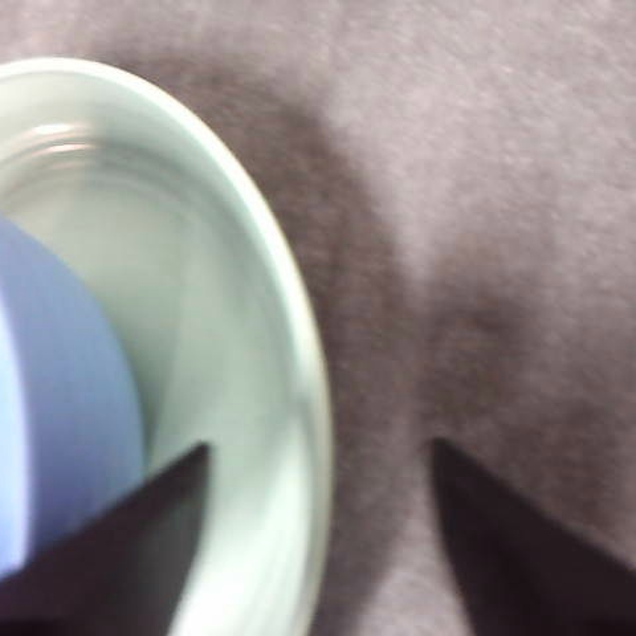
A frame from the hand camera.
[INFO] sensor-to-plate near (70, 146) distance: 169 mm.
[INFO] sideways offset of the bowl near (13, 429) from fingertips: Left by 50 mm.
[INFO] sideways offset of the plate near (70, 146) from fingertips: Left by 71 mm.
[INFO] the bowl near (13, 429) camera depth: 96 mm.
